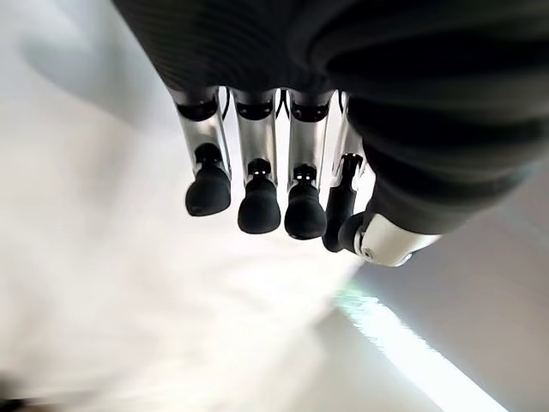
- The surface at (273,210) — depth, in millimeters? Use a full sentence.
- The surface at (273,210) has a depth from the camera of 126mm.
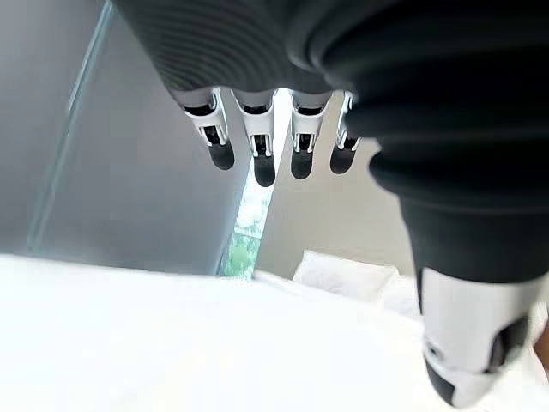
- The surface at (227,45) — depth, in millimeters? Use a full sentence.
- The surface at (227,45) has a depth from the camera of 65mm.
